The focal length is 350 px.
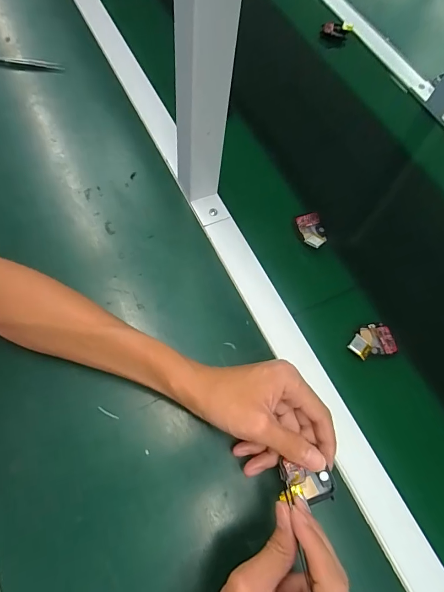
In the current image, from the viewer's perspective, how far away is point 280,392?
11.60 inches

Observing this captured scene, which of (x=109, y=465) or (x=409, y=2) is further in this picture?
(x=409, y=2)

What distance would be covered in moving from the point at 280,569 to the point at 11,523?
22.3 cm

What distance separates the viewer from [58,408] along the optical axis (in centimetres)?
33.3

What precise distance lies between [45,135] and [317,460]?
0.497 m

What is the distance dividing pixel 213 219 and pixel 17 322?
0.803ft

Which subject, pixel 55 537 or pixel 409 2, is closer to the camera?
pixel 55 537

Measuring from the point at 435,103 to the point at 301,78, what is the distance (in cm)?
23.2

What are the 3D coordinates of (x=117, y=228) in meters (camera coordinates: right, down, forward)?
(-0.126, -0.082, 0.427)

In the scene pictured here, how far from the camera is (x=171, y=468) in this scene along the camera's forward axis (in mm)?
330

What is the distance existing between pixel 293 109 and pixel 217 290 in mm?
454

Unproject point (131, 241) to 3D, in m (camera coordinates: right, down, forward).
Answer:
(-0.107, -0.064, 0.419)

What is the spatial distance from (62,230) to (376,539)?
45.4 cm

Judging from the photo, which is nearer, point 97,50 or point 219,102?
point 219,102

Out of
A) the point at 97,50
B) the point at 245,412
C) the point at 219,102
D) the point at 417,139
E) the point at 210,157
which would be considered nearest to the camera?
the point at 245,412

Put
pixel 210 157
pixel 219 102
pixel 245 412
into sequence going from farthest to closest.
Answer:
pixel 210 157 > pixel 219 102 > pixel 245 412

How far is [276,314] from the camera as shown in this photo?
400 mm

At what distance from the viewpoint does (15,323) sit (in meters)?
0.317

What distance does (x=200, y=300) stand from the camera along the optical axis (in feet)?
1.308

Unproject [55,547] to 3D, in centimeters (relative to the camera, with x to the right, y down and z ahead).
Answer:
(-13.8, 21.0, 29.5)

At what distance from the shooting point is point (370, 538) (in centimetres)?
32.5

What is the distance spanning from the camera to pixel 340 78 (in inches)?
25.79

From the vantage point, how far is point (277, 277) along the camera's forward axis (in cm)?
42.8
